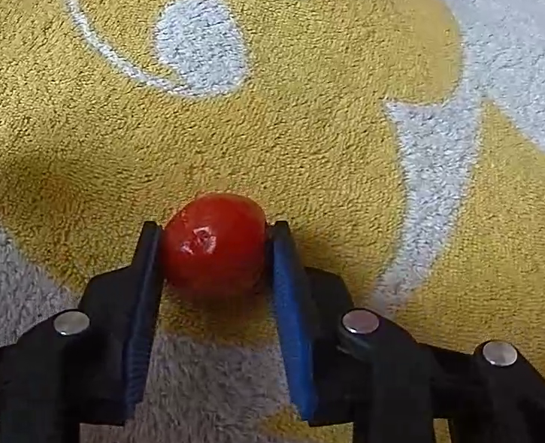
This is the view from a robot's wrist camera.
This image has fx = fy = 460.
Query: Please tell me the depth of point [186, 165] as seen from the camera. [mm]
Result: Looks like 151 millimeters.
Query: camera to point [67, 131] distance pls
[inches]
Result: Estimated at 6.1 inches.
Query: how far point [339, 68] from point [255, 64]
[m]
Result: Close to 0.033 meters.
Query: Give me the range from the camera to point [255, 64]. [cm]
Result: I'd estimate 17.2 centimeters.
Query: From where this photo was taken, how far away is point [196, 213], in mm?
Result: The depth is 114 millimeters.
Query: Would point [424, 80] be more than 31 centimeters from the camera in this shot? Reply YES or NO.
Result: NO
